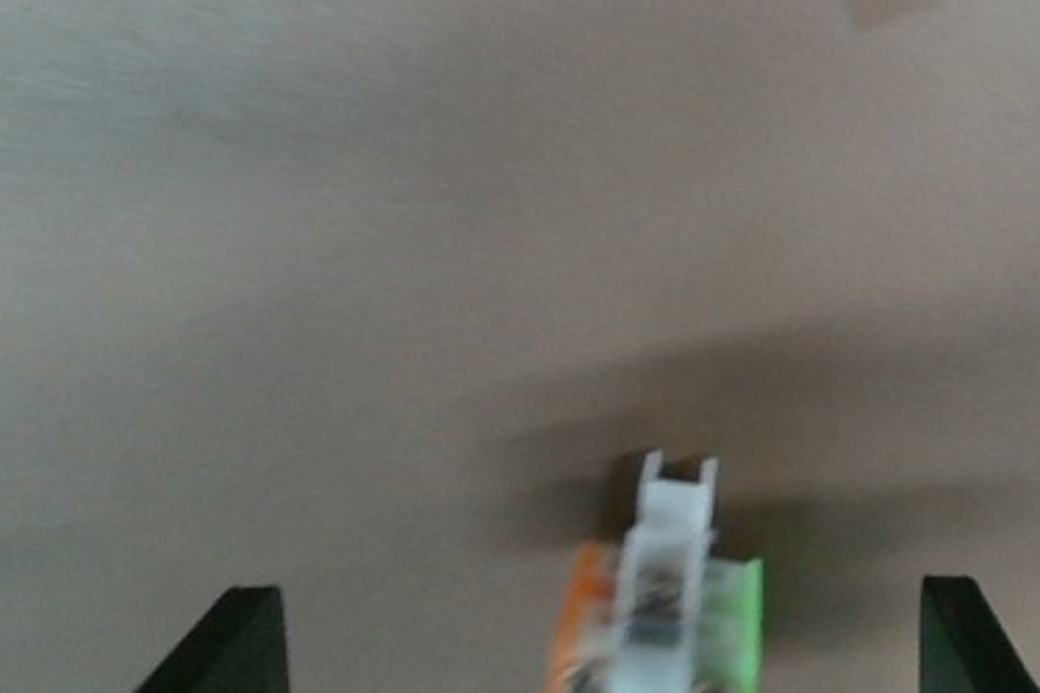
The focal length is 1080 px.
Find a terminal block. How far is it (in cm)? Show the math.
Position in the image: (647, 686)
Edges: (554, 647), (758, 669)
Size in pixels = √((758 − 554)² + (669 − 647)²) = 205 px
Actual size ≈ 2.9 cm
Distance from the camera = focal length × actual size ÷ size in pixels = 1080 × 2.9 ÷ 205 = 15.3 cm
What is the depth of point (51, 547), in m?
0.185
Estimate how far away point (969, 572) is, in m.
0.172
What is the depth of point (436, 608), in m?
0.182
